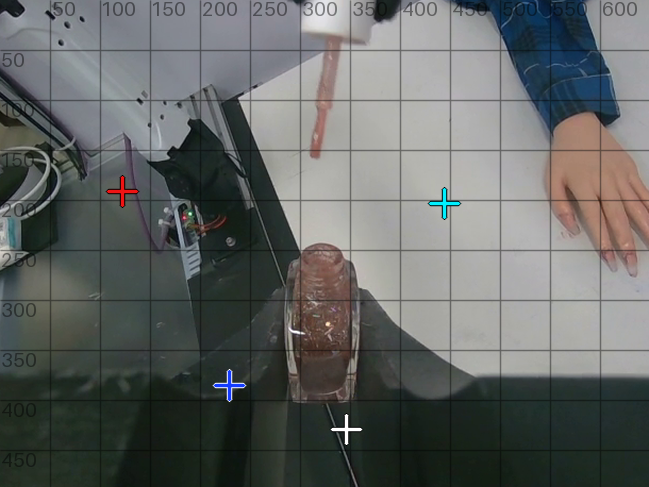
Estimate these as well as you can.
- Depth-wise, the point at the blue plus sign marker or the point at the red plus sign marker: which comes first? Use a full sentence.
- Checking the point at the blue plus sign marker against the point at the red plus sign marker, the one with less depth is the point at the blue plus sign marker.
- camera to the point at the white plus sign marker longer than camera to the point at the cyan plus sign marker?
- Nope.
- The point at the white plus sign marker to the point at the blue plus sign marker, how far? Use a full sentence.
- The distance of the point at the white plus sign marker from the point at the blue plus sign marker is about 39.1 cm.
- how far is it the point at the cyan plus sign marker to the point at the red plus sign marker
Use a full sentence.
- Measured point to point, the point at the cyan plus sign marker and the point at the red plus sign marker are 55.9 cm apart.
